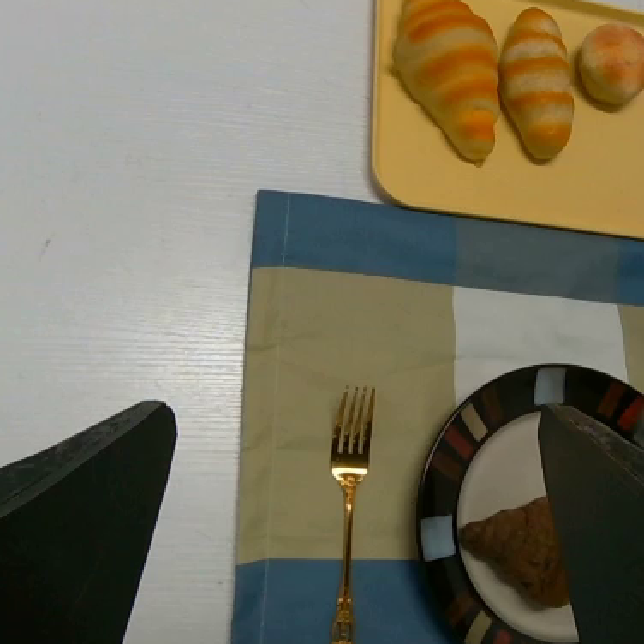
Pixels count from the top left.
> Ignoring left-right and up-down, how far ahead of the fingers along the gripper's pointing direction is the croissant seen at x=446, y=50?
15.8 inches from the fingertips.
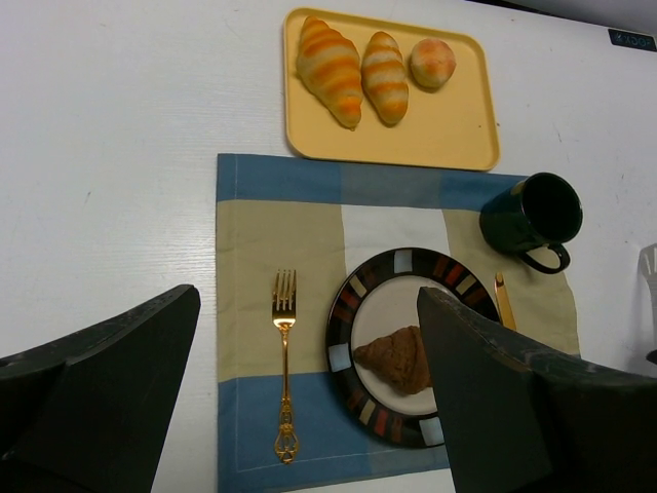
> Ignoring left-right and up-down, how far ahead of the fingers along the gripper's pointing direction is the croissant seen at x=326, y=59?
16.0 inches from the fingertips.
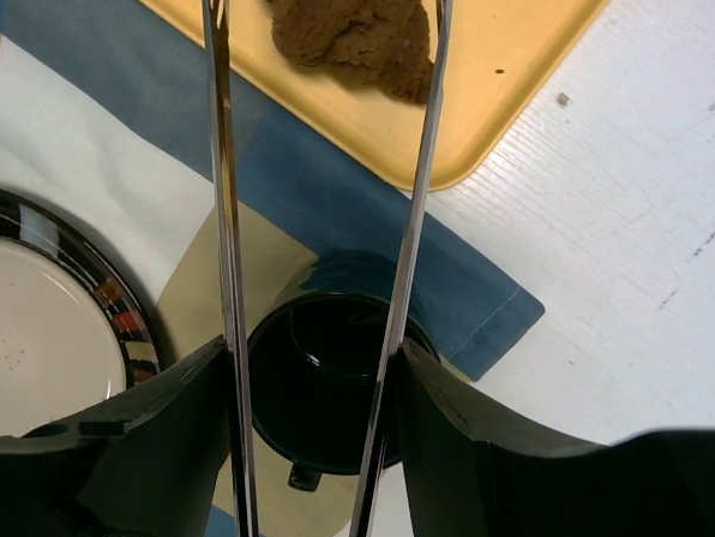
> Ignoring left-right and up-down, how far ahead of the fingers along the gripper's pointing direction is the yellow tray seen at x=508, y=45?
6.0 inches from the fingertips.
